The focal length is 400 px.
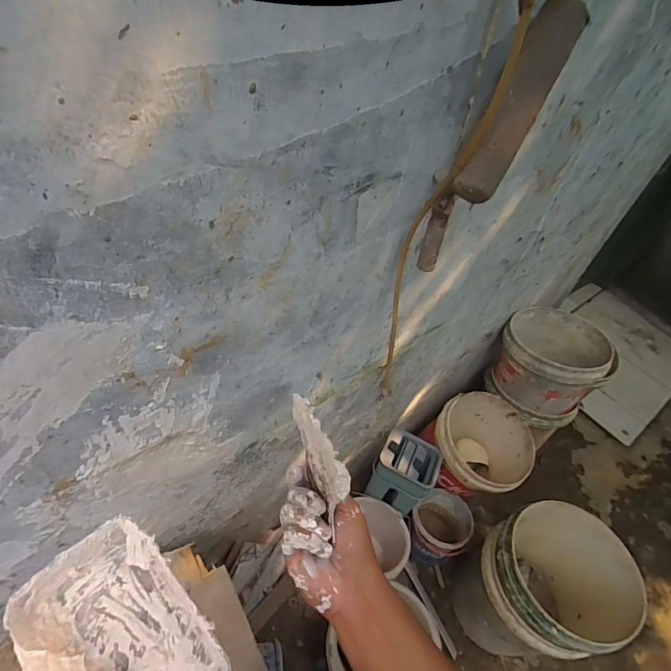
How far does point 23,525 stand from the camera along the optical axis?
0.516 metres

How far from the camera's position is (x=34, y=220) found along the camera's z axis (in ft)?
0.968

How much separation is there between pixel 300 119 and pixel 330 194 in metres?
0.107

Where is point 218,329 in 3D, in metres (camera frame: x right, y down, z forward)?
(-0.150, -0.008, 0.506)

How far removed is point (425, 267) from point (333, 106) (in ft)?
1.107

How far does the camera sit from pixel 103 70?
265 mm

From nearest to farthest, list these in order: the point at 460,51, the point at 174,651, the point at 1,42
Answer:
the point at 1,42
the point at 174,651
the point at 460,51

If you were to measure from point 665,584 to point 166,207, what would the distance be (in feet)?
6.914

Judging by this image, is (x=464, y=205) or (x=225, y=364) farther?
(x=464, y=205)

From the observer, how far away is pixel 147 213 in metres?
0.348

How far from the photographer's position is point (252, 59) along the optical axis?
32.5 centimetres

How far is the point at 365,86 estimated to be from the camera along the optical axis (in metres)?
0.417

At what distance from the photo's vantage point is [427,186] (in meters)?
0.595

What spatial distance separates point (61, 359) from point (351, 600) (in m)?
0.354

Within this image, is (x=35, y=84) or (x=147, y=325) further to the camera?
(x=147, y=325)

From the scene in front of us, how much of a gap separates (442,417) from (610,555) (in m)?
0.543

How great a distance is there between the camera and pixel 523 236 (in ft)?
3.323

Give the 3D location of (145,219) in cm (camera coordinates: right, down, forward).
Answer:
(-17.0, -10.3, 35.1)

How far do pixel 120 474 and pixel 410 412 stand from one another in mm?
1036

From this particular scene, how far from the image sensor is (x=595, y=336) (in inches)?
55.96

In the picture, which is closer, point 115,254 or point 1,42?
point 1,42

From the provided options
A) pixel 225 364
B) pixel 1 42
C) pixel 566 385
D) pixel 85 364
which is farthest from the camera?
pixel 566 385

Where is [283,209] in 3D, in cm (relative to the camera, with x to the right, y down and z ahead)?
(-5.9, -14.1, 44.8)
